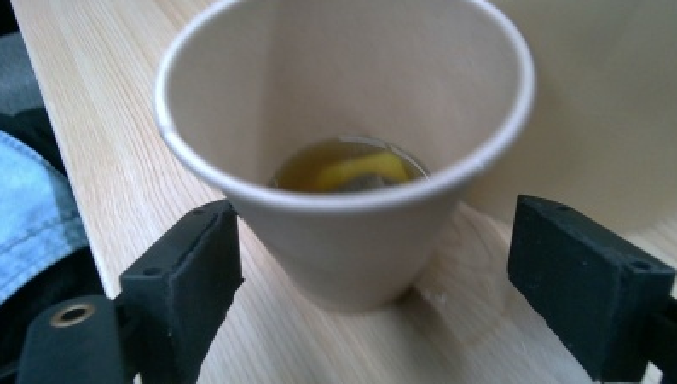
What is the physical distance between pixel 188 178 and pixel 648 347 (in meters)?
0.160

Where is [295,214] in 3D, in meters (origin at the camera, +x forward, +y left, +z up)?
(0.059, 0.007, -0.004)

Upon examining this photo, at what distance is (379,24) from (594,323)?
86 mm

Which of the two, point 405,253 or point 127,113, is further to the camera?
point 127,113

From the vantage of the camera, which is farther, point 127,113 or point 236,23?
point 127,113

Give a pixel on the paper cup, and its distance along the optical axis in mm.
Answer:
[347,149], 116 mm

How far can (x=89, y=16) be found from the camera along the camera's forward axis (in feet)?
0.819

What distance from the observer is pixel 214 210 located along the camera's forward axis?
87 mm

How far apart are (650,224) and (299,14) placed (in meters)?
0.144

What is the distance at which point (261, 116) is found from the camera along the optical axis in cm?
11.0

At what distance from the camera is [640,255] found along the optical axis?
0.065 m

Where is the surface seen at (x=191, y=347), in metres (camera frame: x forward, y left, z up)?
(0.068, 0.027, -0.029)

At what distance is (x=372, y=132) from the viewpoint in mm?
118

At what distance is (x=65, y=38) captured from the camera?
236mm

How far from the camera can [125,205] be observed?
15.7cm

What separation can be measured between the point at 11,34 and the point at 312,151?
1.794 metres

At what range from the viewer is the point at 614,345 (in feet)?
0.209

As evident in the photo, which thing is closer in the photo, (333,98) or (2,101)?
(333,98)
